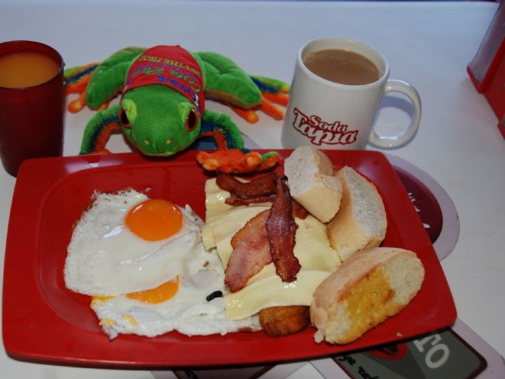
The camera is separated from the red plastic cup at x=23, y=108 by 62 cm.
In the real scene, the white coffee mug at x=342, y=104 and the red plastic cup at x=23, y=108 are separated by 26 cm, point to point.
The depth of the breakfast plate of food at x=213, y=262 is 62 cm.
